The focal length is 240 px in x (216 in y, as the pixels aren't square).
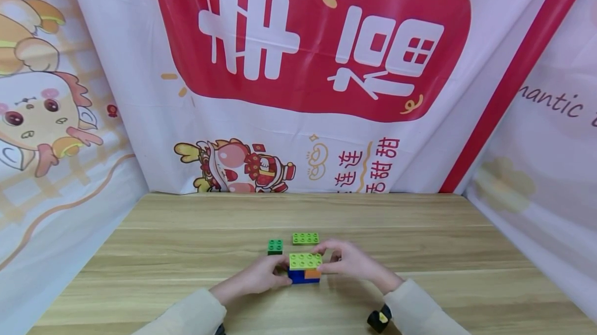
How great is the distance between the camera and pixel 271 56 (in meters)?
0.52

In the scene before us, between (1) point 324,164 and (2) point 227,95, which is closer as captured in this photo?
(2) point 227,95

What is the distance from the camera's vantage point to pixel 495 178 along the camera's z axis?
669mm

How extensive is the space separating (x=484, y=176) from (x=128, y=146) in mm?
1034

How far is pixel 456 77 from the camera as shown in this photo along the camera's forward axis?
1.830 feet

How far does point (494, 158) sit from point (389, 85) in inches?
16.28

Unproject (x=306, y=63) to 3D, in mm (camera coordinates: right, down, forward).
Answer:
(19, -264, 535)

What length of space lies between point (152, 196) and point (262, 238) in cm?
38.2

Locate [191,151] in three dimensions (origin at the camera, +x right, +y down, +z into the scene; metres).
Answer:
(-0.304, -0.051, 0.691)

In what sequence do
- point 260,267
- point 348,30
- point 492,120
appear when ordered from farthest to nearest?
1. point 492,120
2. point 348,30
3. point 260,267

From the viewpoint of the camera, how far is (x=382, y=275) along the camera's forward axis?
1.266 feet

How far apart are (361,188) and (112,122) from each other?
2.349 ft

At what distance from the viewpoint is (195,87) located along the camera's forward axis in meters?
0.56

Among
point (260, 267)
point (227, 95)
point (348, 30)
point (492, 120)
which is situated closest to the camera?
point (260, 267)

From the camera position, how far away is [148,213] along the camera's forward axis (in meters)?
0.67

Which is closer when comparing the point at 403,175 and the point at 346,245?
the point at 346,245

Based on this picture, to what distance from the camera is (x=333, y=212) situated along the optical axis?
0.68 meters

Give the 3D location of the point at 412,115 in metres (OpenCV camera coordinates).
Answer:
(0.305, -0.155, 0.616)

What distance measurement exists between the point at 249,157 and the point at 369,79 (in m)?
0.40

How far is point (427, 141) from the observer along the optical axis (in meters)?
0.67

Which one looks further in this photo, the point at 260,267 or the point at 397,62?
the point at 397,62

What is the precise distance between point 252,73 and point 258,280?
465 mm

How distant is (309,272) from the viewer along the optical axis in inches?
18.72
